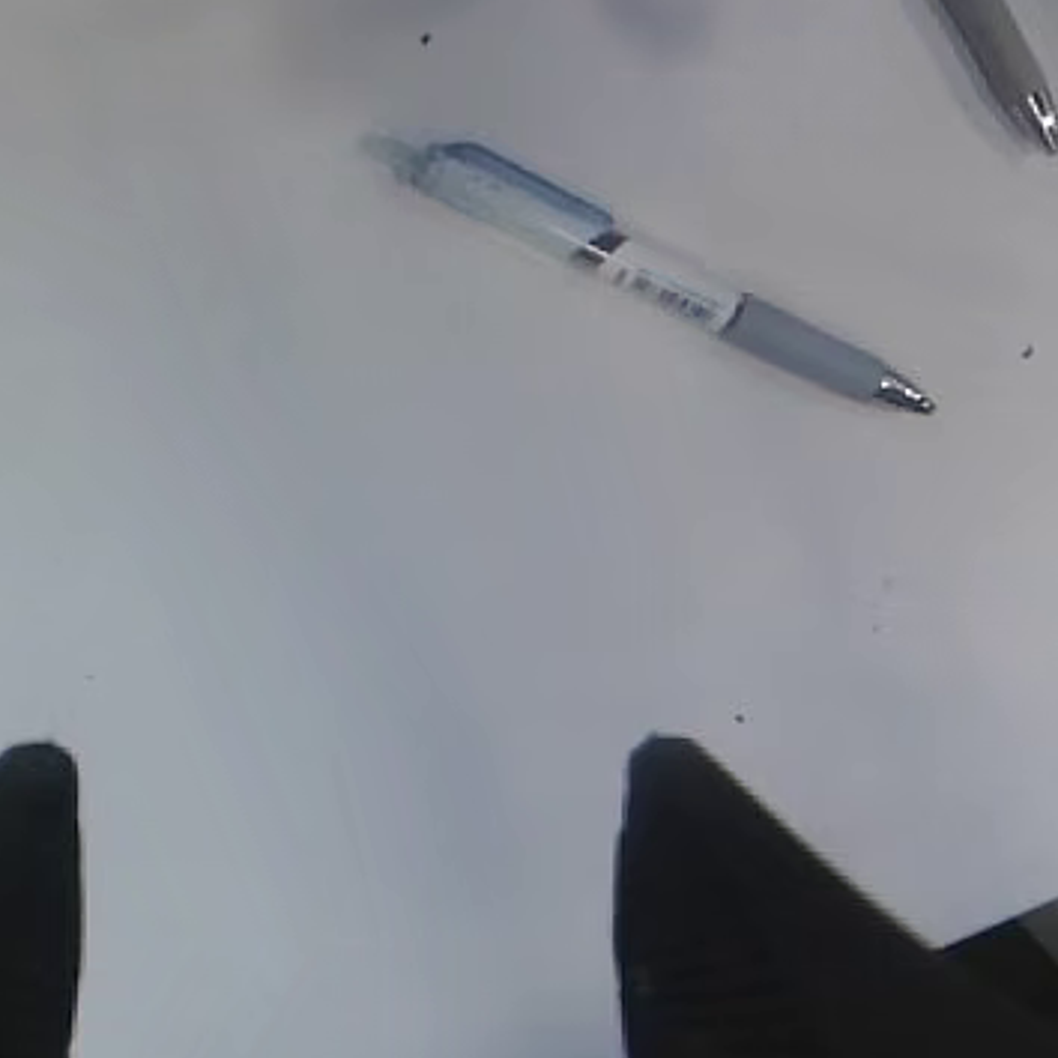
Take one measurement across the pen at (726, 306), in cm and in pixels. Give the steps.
Real size: about 14.6 cm
Opposite edges: (391, 138), (933, 410)
Size in the image = sqrt((933 - 391)^2 + (410 - 138)^2) = 606 px
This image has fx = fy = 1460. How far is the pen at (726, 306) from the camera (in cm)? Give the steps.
Distance from the camera = focal length * real size / size in the image = 1460 * 14.6 / 606 = 35.2 cm
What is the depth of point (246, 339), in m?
0.349
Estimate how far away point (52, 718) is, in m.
0.341
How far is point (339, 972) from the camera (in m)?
0.344
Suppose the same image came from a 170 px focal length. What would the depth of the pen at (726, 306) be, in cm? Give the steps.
Distance from the camera = focal length * real size / size in the image = 170 * 14.6 / 606 = 4.1 cm
